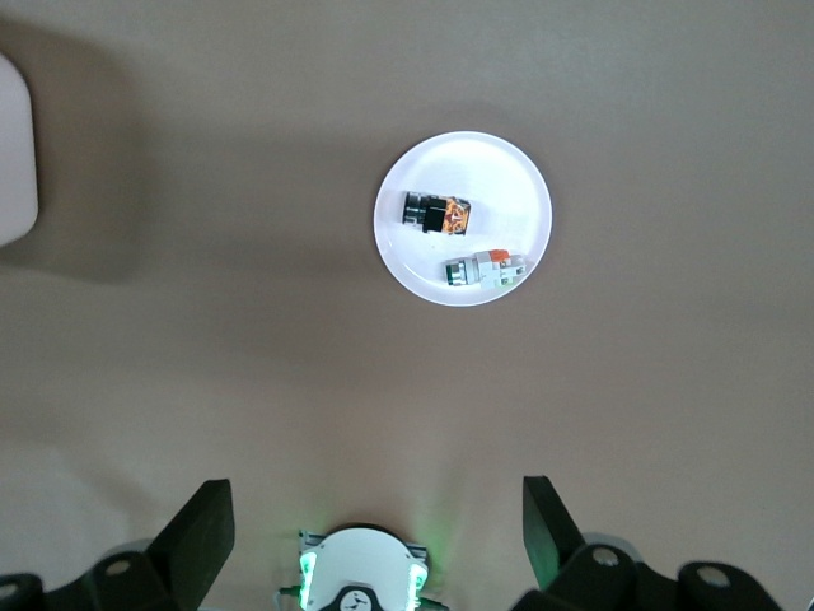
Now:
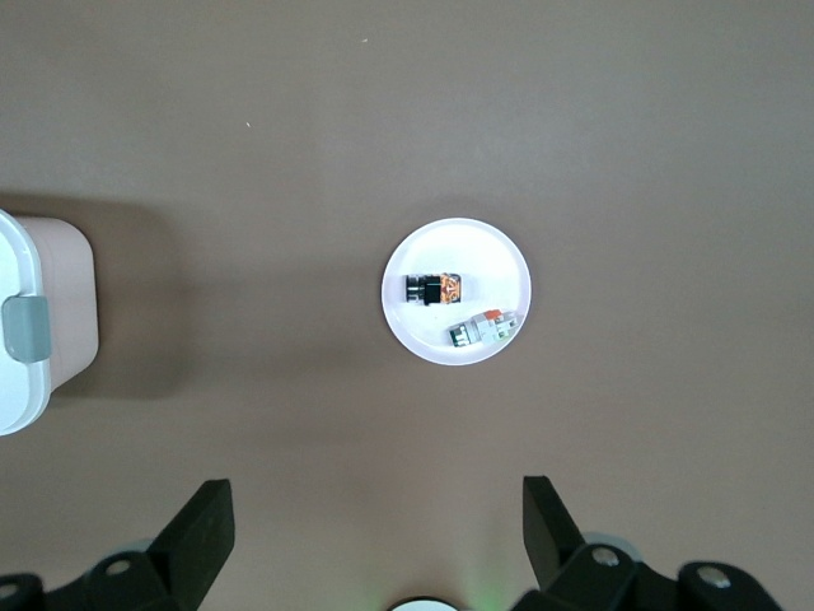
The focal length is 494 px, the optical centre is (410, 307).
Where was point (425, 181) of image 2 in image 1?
[451, 77]
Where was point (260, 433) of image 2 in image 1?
[217, 338]
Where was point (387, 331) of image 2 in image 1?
[374, 253]
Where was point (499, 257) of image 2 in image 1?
[520, 189]
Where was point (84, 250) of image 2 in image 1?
[20, 91]
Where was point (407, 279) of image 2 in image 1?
[407, 197]
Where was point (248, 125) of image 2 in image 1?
out of view
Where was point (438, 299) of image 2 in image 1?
[439, 227]
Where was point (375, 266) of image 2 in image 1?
[373, 173]
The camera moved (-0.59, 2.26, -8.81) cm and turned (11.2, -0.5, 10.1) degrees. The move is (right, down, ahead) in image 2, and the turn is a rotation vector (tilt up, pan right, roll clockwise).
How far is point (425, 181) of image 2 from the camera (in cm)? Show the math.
Match in image 1: (451, 77)
Lens distortion: small
With the camera's turn undone = (451, 77) rotated by (-11.2, 0.5, -10.1) degrees = (422, 182)
Shift in x = 422 - 425 = -3 px, too small to triangulate
Depth ~ 59.8 cm
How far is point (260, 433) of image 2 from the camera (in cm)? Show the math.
Match in image 1: (217, 338)
Lens distortion: small
With the camera's turn undone = (217, 338) rotated by (-11.2, 0.5, -10.1) degrees = (232, 471)
Shift in y = 471 - 433 = 38 px
Pixels from centre = 471 - 307 = 164 px
Depth = (focal length * move down - pixels from centre * move ahead) / shift = (494 * 2.26 - 164 * (-8.81)) / 38 = (1116.44 - (-1444.84)) / 38 = 2561.28 / 38 = 67.4 cm
